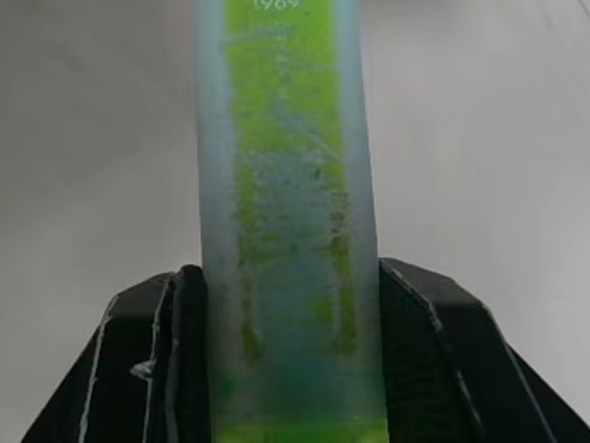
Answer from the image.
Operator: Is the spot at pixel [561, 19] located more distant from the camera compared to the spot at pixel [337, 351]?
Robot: Yes.
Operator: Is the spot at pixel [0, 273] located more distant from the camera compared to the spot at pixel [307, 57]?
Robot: Yes.
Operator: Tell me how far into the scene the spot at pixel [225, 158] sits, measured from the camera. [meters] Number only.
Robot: 0.091
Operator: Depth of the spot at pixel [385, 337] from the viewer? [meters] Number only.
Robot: 0.087
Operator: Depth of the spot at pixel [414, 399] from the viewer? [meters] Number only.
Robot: 0.077
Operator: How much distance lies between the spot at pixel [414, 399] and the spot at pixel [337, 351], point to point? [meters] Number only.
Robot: 0.012
